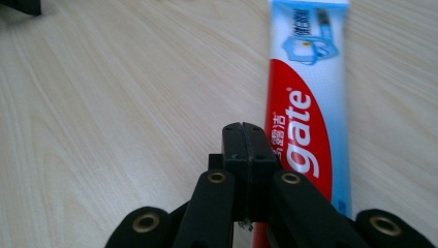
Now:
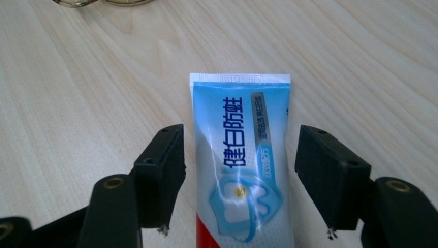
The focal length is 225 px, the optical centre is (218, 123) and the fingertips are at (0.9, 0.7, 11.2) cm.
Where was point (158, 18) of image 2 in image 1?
out of view
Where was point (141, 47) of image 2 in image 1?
[201, 6]
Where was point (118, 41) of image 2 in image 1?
[183, 7]
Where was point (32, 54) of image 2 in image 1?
[122, 24]
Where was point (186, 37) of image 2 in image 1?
out of view
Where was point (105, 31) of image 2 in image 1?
[173, 3]
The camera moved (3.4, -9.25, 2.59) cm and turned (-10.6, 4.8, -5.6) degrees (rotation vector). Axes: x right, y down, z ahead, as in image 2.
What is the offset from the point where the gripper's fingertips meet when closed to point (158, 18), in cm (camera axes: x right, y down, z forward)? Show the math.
Same point in image 1: out of view, so can't triangulate
Depth by eye ≈ 16.3 cm
Right of the camera = (x - centre x) × depth / focal length = (158 - 218) × 16.3 / 225 = -4.3 cm
Down from the camera = (y - centre y) × depth / focal length = (18 - 123) × 16.3 / 225 = -7.6 cm
From the fingertips = (right, down, depth) - fingertips = (-4.3, -7.6, 16.3) - (0.9, 0.7, 11.2) = (-5.2, -8.3, 5.1) cm
If I closed now, would that point be between the fingertips? no
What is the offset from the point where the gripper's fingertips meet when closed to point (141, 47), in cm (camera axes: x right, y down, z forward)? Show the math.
Same point in image 1: (201, 6)
Lens distortion: small
Without the rotation = (201, 6) rotated by (10.6, -4.8, 5.6) degrees = (194, -57)
Parallax in y = -57 - 47 = -104 px
Pixels from centre = -57 - 123 = -180 px
Depth = (focal length × move down - pixels from centre × move ahead) / parallax = (225 × (-9.25) - (-180) × 2.59) / (-104) = (-2081.25 - (-466.2)) / (-104) = -1615.05 / (-104) = 15.5 cm
Right of the camera = (x - centre x) × depth / focal length = (141 - 218) × 15.5 / 225 = -5.3 cm
Down from the camera = (y - centre y) × depth / focal length = (47 - 123) × 15.5 / 225 = -5.2 cm
From the fingertips = (right, down, depth) - fingertips = (-5.3, -5.2, 15.5) - (0.9, 0.7, 11.2) = (-6.2, -5.9, 4.3) cm
If I closed now, would that point be between the fingertips? no
